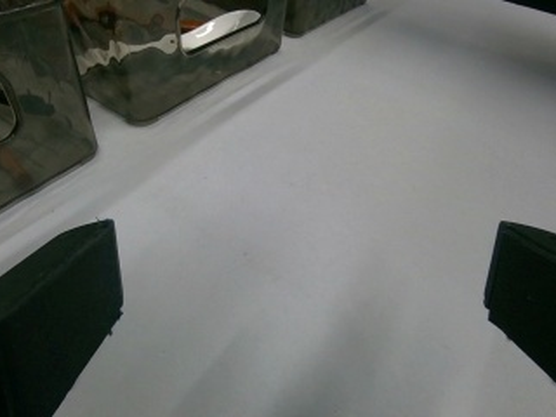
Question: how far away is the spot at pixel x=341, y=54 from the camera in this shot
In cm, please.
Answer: Around 31.2cm.

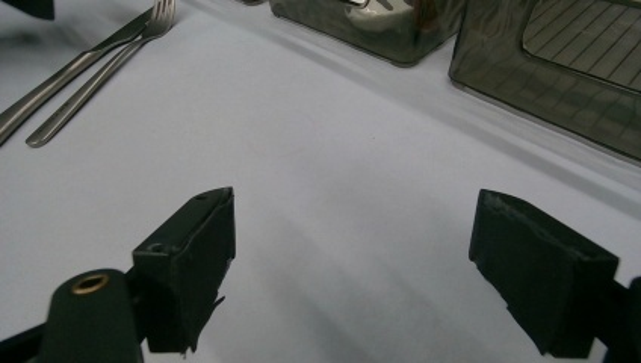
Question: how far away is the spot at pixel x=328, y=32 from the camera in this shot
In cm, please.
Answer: Around 24.6cm.

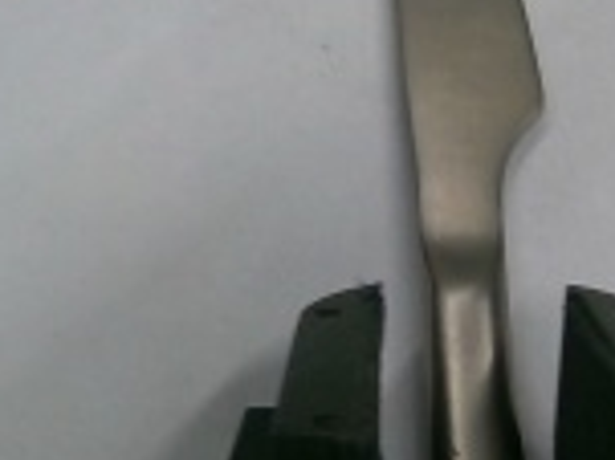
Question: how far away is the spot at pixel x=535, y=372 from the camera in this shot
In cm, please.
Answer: Around 9.7cm.

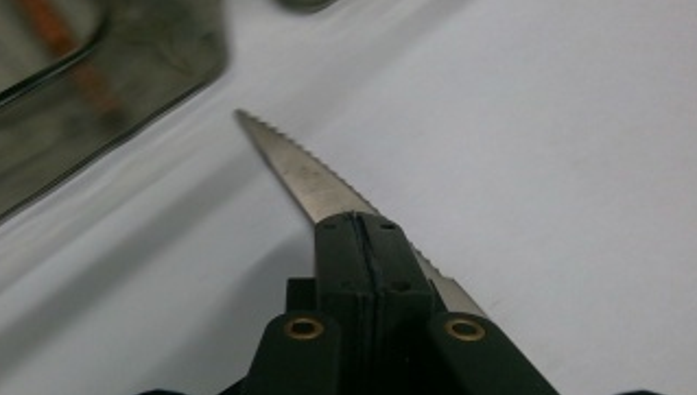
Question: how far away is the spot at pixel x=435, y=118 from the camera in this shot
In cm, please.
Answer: Around 14.1cm.

